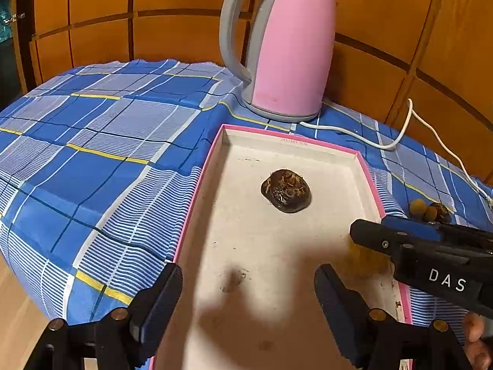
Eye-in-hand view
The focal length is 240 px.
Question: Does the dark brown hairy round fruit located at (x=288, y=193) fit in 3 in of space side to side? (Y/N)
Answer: Y.

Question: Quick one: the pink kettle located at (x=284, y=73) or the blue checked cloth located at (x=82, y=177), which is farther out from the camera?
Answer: The farther one is the pink kettle.

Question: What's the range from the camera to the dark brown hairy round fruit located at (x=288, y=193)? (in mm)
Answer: The dark brown hairy round fruit located at (x=288, y=193) sits about 229 mm away.

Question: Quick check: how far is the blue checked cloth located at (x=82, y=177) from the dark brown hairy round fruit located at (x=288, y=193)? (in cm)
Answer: It comes to 25 cm.

